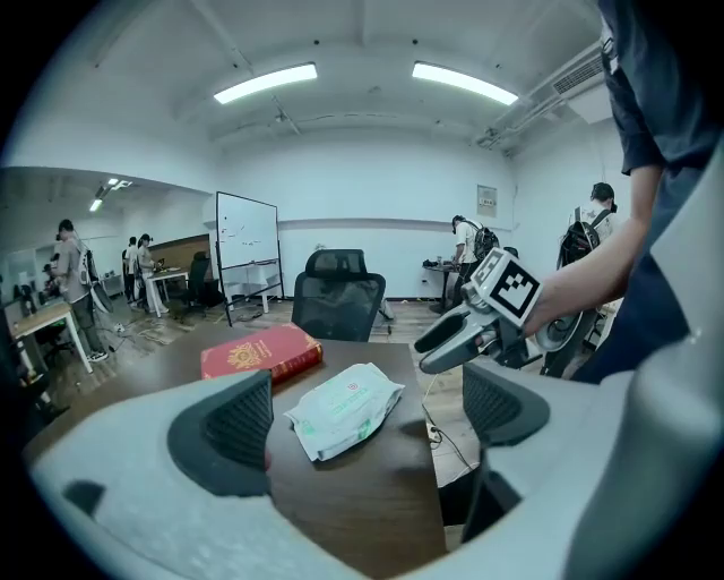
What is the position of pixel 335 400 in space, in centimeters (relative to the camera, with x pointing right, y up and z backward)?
(-5.4, -20.0, -26.7)

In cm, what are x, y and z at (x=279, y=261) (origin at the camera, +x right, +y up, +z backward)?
(-157.3, 47.6, -290.8)

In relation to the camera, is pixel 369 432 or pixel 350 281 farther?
pixel 350 281

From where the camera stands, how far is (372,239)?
111.93 inches

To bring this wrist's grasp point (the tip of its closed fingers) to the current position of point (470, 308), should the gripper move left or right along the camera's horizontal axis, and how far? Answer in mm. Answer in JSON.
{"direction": "right", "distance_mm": 150}

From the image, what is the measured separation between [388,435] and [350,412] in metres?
0.077

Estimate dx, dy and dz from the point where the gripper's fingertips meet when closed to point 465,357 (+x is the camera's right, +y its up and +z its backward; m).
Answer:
(0.120, -0.037, -0.084)

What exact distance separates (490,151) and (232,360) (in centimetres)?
431.7

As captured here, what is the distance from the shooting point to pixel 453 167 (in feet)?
7.993

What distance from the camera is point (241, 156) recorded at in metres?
2.376

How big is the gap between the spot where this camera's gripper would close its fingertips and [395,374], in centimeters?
32.2

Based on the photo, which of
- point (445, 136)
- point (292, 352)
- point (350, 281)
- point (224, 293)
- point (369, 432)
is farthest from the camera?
point (445, 136)

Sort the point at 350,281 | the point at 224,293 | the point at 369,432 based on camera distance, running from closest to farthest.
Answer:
the point at 369,432 < the point at 350,281 < the point at 224,293

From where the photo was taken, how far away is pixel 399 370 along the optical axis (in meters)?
0.395

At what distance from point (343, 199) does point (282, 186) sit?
1.139 metres

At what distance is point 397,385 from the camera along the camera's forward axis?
30.9 cm

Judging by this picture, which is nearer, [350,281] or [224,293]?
[350,281]

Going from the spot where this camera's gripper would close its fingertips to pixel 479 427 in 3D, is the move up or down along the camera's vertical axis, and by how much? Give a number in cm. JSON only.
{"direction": "down", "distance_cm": 3.1}

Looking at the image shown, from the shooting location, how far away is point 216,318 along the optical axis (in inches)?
87.48

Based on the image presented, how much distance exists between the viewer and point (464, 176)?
2.471m

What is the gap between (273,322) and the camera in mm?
2295

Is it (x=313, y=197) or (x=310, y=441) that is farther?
(x=313, y=197)

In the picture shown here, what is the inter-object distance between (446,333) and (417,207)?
2.854 metres

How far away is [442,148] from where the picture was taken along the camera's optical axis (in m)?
2.355

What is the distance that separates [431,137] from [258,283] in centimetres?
383.7

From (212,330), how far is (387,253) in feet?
8.762

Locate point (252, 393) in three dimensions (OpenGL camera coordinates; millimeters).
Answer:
(-59, -55, -70)
